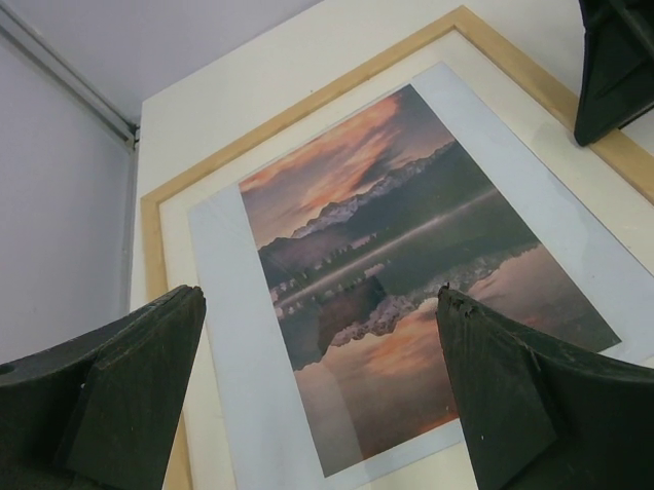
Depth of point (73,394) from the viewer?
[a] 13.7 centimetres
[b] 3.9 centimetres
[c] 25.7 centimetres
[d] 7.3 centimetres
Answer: [d] 7.3 centimetres
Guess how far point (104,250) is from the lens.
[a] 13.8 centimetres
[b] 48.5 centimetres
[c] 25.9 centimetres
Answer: [b] 48.5 centimetres
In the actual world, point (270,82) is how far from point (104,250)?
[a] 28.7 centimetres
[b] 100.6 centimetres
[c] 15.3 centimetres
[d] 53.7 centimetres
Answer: [a] 28.7 centimetres
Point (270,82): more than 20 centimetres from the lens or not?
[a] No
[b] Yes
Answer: [b] Yes
